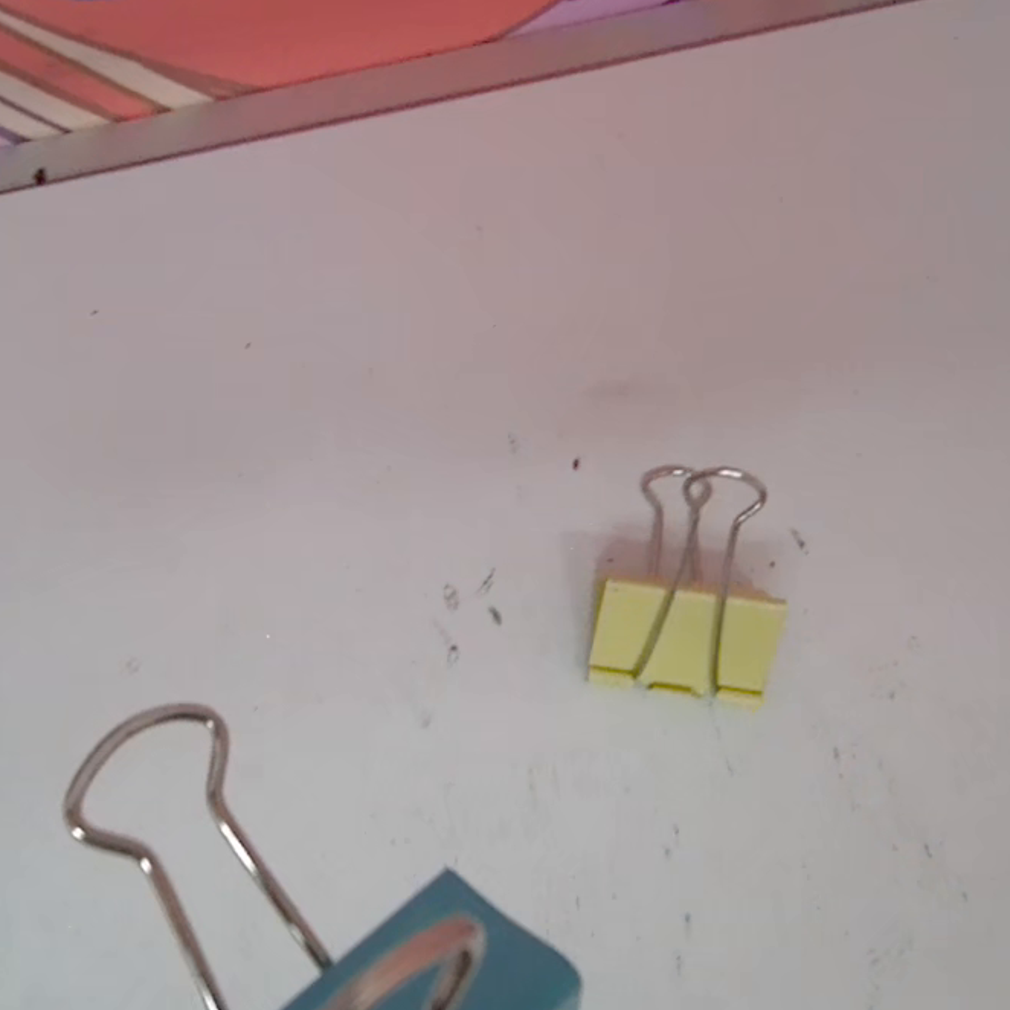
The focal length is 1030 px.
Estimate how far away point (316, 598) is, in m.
0.33
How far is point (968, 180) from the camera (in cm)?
36.2
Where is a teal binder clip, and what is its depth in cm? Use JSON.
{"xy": [485, 954], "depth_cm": 11.7}
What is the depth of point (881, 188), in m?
0.36
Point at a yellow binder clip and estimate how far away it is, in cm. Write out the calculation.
Pixel: (679, 636)
Edge pixels: (677, 691), (712, 467)
Span in pixels = √((712 − 677)² + (691 − 467)²) = 227 px
Actual span ≈ 7.2 cm
Depth = focal length × actual span / span in pixels = 1030 × 7.2 / 227 = 32.7 cm
